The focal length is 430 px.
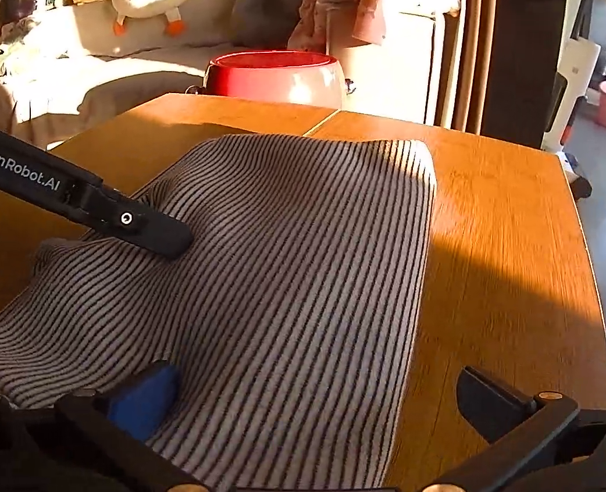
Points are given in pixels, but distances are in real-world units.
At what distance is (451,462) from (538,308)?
0.382 ft

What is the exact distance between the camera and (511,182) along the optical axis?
14.25 inches

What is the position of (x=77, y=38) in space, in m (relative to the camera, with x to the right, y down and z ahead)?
(-1.115, -1.035, 1.762)

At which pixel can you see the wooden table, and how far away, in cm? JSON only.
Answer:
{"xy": [503, 249], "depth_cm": 27.0}

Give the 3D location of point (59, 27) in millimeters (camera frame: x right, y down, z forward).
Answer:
(-1244, -1131, 1758)

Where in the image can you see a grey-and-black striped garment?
[288, 267]

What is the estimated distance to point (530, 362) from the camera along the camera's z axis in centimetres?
18.7

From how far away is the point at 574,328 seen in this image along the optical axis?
206 millimetres

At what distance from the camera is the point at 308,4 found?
3.080 feet

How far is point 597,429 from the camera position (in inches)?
2.74

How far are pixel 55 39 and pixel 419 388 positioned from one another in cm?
237.7

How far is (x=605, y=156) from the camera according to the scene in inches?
82.10

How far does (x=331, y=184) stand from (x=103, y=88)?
118.2 centimetres

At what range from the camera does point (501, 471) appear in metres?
0.059

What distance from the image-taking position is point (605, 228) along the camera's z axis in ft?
4.549

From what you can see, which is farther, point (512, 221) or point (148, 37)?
point (148, 37)

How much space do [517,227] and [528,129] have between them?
1.233 metres

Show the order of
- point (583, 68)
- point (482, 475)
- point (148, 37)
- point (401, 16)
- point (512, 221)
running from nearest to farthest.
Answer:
point (482, 475) → point (512, 221) → point (401, 16) → point (583, 68) → point (148, 37)

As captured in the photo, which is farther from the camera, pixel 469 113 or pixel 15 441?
pixel 469 113
